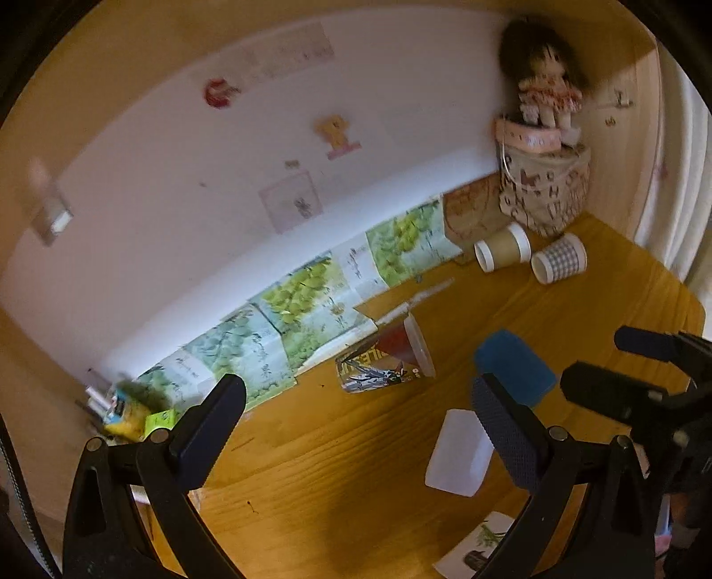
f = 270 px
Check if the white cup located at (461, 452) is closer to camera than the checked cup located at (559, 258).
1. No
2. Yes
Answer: 2. Yes
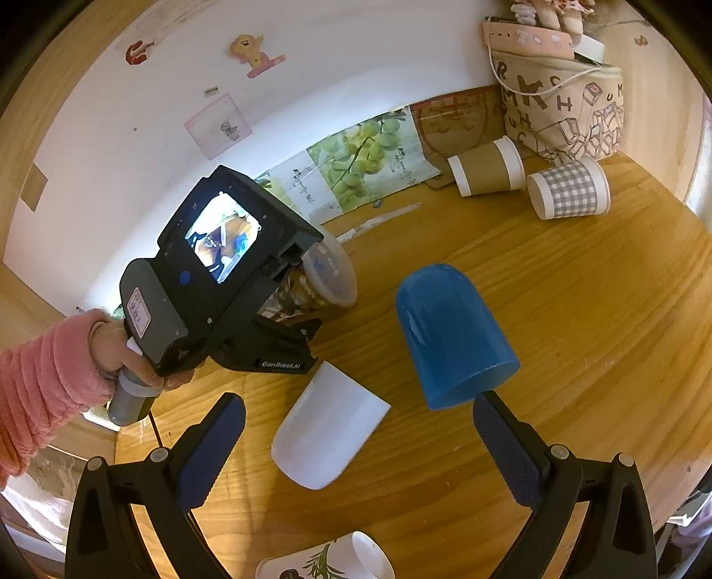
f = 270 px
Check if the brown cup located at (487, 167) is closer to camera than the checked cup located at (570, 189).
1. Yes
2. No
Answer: 2. No
